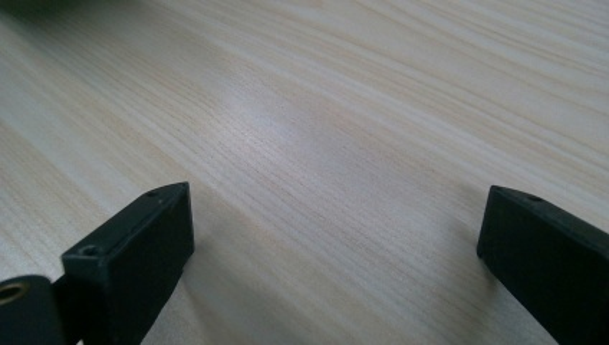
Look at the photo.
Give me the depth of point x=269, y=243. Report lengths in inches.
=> I'd say 4.0 inches.
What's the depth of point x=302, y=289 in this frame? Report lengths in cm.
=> About 9.5 centimeters.
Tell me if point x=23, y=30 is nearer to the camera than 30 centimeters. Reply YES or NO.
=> YES
